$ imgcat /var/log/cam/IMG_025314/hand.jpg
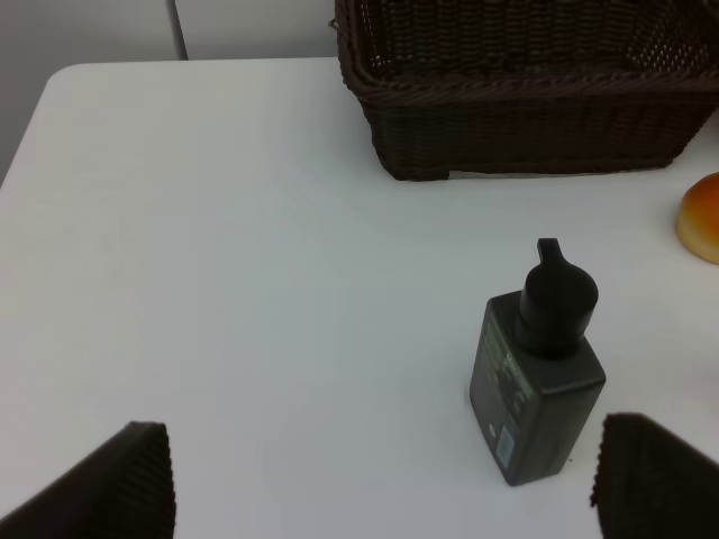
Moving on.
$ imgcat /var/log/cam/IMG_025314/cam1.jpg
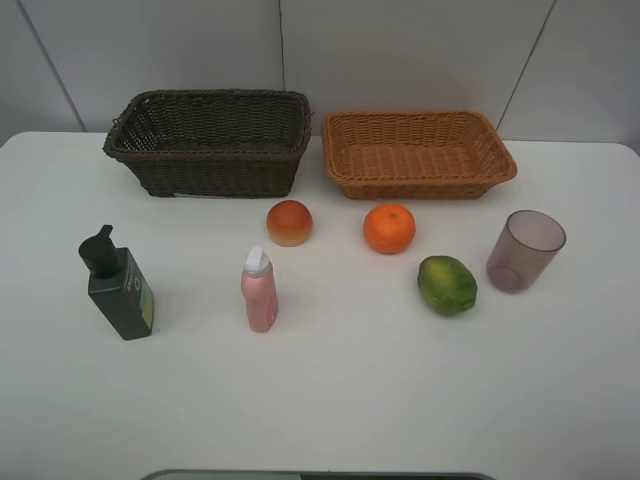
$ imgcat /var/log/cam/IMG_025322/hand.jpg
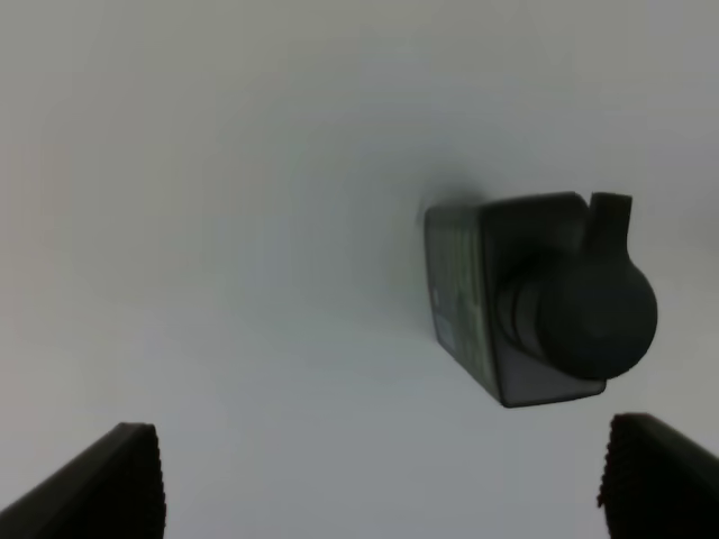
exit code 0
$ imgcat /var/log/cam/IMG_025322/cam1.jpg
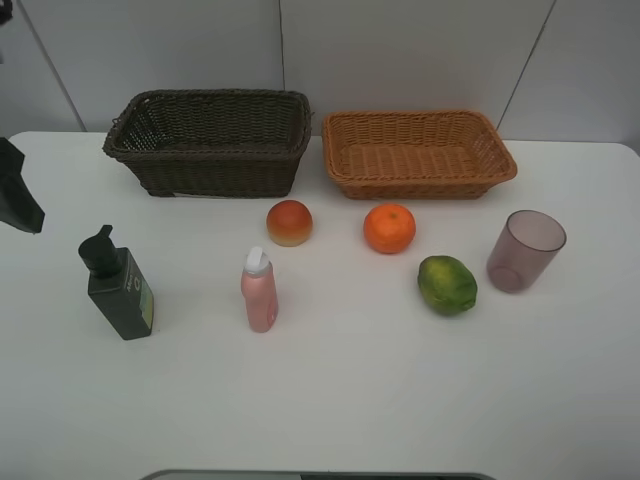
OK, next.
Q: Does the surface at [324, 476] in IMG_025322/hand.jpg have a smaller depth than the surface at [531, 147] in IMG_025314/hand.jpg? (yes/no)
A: Yes
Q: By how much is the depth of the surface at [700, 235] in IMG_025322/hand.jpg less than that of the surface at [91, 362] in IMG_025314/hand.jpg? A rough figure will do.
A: 13 cm
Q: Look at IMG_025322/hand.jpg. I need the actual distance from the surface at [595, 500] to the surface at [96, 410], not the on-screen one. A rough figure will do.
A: 23 cm
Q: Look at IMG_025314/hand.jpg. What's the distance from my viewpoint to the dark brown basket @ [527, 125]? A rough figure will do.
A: 50 cm
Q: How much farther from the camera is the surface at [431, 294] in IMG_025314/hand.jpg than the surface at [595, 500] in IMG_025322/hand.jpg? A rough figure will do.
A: 16 cm
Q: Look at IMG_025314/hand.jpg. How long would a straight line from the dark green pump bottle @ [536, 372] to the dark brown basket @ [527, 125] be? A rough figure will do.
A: 24 cm
